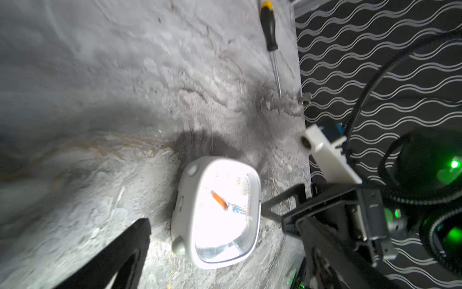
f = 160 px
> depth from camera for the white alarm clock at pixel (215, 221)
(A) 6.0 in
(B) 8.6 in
(A) 6.0 in
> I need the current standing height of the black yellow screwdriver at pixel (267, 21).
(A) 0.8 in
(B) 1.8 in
(A) 0.8 in
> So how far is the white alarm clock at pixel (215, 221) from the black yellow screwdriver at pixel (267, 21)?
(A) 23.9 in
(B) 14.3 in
(B) 14.3 in
